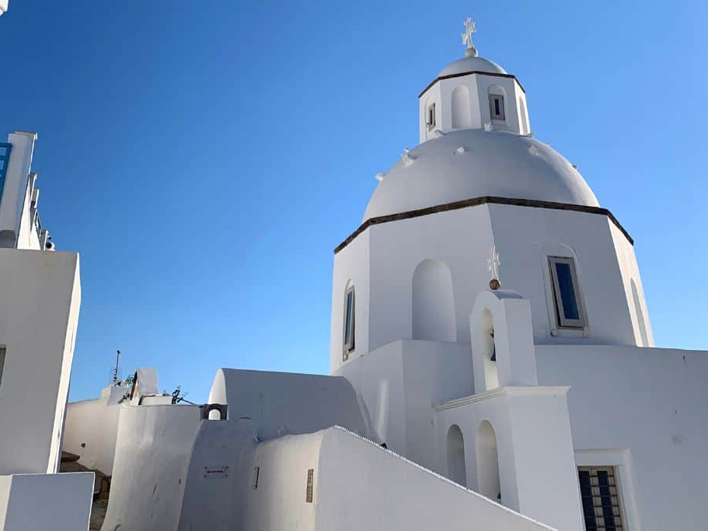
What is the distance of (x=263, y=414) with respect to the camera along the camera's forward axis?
32.8ft

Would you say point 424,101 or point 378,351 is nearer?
point 378,351

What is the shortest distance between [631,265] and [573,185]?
82.7 inches

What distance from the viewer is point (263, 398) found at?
10191mm

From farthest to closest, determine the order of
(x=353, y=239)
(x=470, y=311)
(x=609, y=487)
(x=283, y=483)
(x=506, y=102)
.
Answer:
(x=506, y=102) → (x=353, y=239) → (x=470, y=311) → (x=609, y=487) → (x=283, y=483)

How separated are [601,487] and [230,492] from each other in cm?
558

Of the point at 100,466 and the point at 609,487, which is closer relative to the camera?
the point at 609,487

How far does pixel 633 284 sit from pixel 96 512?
12.2 metres

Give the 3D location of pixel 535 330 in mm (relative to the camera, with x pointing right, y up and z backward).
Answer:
(3221, -1159, -10340)

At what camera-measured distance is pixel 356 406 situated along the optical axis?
10.7m

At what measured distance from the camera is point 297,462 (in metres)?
5.83

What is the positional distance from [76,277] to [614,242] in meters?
9.86

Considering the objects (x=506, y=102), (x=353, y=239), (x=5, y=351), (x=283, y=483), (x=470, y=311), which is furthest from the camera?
(x=506, y=102)

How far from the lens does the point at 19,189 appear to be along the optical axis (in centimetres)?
560

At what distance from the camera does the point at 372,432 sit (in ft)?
32.8

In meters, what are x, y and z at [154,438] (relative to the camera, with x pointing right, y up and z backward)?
(-3.37, -2.92, -10.04)

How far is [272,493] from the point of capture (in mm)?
6572

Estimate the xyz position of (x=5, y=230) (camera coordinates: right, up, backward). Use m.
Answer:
(-3.18, 0.32, -5.45)

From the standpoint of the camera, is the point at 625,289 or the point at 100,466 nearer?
the point at 625,289

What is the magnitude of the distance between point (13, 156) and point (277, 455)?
4071 millimetres

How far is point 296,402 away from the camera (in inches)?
408

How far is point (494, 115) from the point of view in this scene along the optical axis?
48.7 feet

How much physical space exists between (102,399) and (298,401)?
31.0 ft
